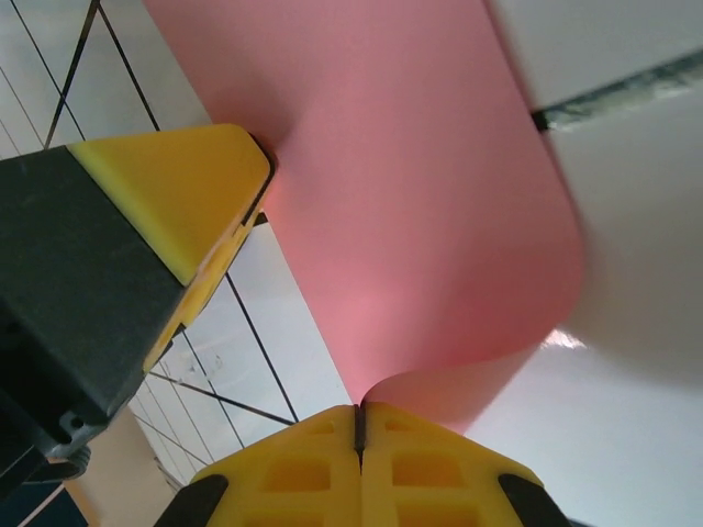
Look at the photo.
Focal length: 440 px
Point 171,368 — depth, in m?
0.338 m

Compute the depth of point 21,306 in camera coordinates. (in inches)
3.4 in

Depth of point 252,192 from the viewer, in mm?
109 mm

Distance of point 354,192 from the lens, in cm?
11.5 cm

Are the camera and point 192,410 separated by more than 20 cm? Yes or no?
yes

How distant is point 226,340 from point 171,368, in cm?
13.8 cm

